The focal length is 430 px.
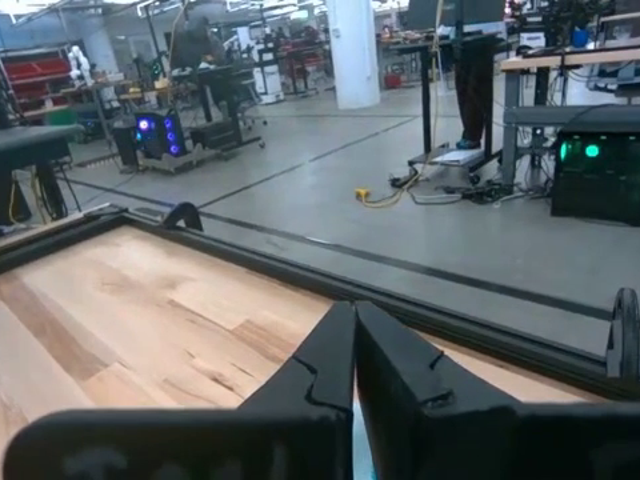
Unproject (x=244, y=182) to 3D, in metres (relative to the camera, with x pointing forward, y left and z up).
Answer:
(4.110, 0.719, 0.552)

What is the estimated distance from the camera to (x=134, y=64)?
15.457ft

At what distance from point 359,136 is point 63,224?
459.0cm

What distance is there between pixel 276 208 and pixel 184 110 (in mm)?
2528

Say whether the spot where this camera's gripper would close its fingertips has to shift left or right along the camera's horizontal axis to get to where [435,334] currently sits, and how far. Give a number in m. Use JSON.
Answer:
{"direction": "right", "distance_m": 0.094}

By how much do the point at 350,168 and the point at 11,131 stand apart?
3.120 metres

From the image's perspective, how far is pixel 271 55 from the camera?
18.212ft

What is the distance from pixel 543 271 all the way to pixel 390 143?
2927 millimetres

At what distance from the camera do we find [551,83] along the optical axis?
9.878 ft

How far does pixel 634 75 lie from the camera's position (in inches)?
115.34

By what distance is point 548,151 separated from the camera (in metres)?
2.978

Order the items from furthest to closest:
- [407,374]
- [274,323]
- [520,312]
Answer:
[520,312], [274,323], [407,374]

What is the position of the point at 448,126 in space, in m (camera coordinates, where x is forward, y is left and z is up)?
(4.256, -1.258, 1.115)

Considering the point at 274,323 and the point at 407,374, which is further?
the point at 274,323

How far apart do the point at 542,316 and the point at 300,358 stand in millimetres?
1909

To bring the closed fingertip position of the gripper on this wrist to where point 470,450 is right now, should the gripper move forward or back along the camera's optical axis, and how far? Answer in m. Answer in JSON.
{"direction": "back", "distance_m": 0.065}

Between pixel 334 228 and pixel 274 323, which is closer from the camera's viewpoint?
pixel 274 323

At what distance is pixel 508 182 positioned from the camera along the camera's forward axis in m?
3.043

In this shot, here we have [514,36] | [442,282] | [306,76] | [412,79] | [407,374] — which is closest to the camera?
[407,374]

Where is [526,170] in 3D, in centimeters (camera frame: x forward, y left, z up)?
(323.3, -152.9, 52.0)

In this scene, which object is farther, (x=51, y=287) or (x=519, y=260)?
(x=519, y=260)

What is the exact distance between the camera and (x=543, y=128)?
9.672 feet

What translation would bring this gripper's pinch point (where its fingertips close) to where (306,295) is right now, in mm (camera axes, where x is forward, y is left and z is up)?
(364, 23, -41)

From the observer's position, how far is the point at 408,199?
10.315 feet

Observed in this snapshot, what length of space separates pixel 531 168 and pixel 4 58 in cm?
501.5

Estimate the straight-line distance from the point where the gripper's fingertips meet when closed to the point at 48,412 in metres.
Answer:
0.363

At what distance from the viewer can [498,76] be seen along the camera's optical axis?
335.0 cm
